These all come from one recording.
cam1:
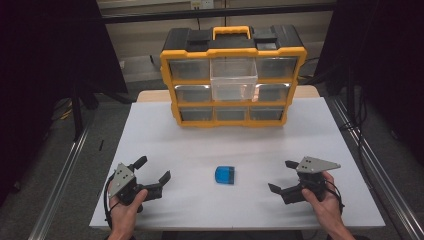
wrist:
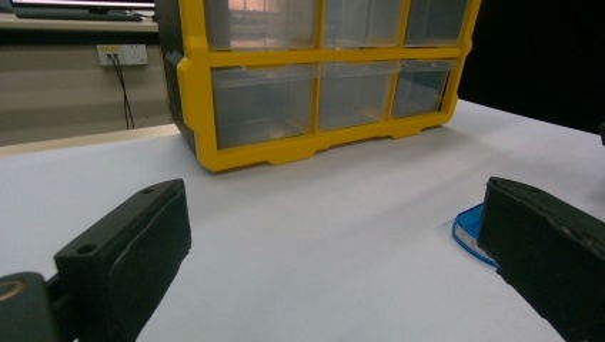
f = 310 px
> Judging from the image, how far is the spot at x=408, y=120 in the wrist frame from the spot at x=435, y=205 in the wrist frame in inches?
About 7.3 in.
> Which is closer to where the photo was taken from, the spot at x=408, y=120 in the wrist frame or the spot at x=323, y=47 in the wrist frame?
The spot at x=323, y=47 in the wrist frame.
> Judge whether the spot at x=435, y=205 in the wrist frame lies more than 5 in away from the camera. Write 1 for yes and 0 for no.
1
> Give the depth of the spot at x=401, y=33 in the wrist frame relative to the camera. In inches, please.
About 14.8 in.
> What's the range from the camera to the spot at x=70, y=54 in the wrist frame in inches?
About 54.9 in.
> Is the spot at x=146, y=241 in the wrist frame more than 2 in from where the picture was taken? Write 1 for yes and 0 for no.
1
